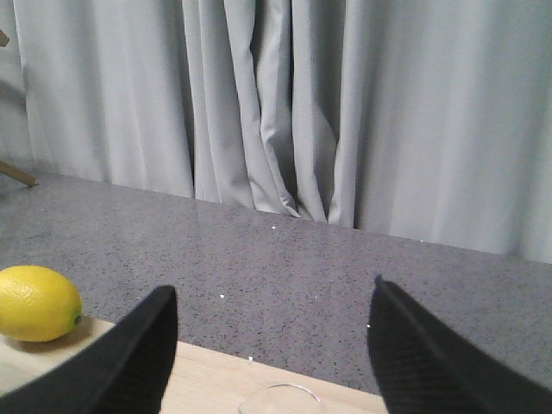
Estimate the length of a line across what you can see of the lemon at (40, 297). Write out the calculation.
Physical span: about 6.4 cm
Edge pixels: (40, 266), (40, 341)
Span in the image = 341 - 266 = 75 px
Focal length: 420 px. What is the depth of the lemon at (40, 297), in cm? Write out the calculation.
Distance = focal length * physical span / span in the image = 420 * 6.4 / 75 = 35.8 cm
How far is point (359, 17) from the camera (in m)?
0.53
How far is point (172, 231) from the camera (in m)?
0.63
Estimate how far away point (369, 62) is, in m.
0.56
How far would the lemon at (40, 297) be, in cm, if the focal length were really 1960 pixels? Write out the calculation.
Distance = focal length * physical span / span in the image = 1960 * 6.4 / 75 = 167.3 cm
